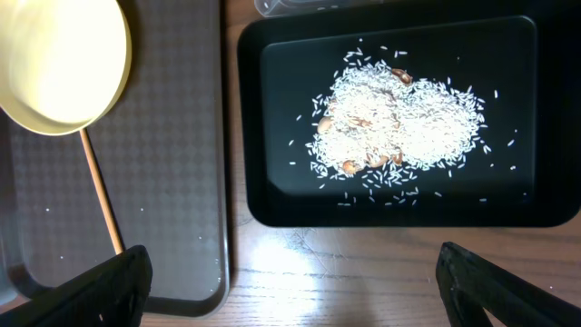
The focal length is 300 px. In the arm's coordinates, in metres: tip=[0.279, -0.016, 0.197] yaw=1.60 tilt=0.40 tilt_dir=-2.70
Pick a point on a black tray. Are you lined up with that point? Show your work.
Black tray: pixel (499, 44)
Where the gripper would land: (323, 183)
Error right in the picture ≈ 0.154 m
Error up in the picture ≈ 0.128 m
Picture right, in the arm's axes = (cos(yaw), sin(yaw)) = (cos(1.60), sin(1.60)) = (-0.029, 1.000)
Picture up, in the arm's axes = (-sin(yaw), cos(yaw)) = (-1.000, -0.029)
Move = error right × picture right + error up × picture up = 0.154 × (-0.029, 1.000) + 0.128 × (-1.000, -0.029) = (-0.132, 0.150) m
Goal = tip + move = (0.279, -0.016) + (-0.132, 0.150) = (0.147, 0.134) m
Length of the move = √((-0.132)² + 0.150²) = 0.200 m
Lined up (within 0.02 m)? 0.200 ≥ 0.02, so no
